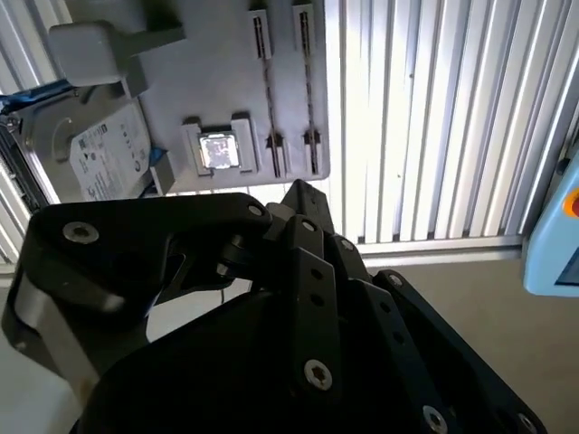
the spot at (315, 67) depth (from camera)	31.0 cm.
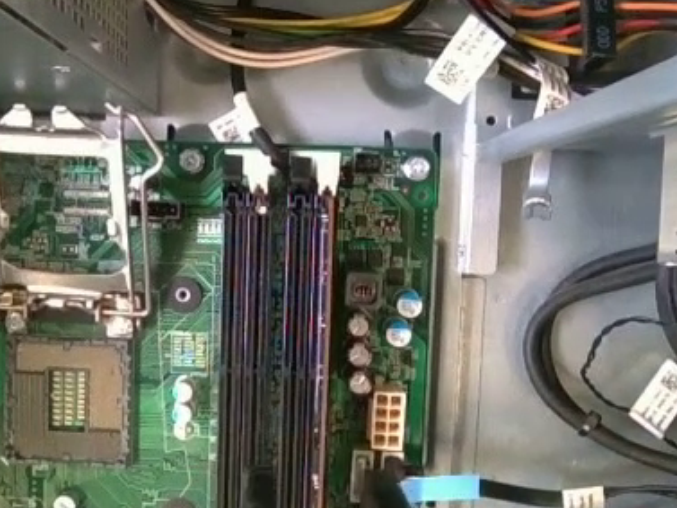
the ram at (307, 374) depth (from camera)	22.6 cm.
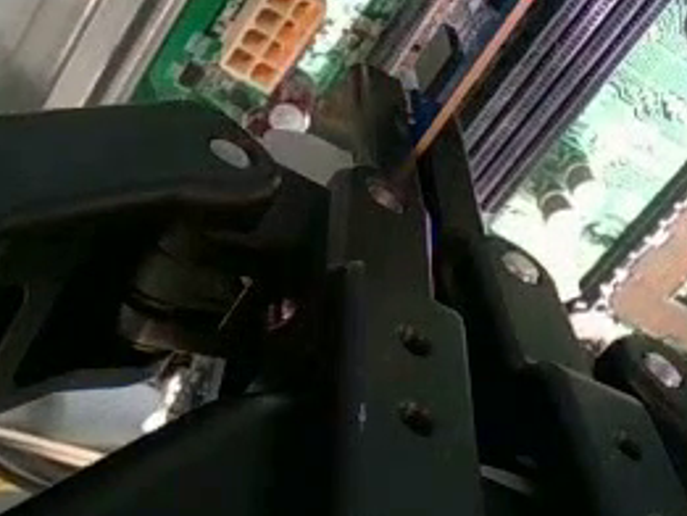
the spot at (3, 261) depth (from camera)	8.6 cm.
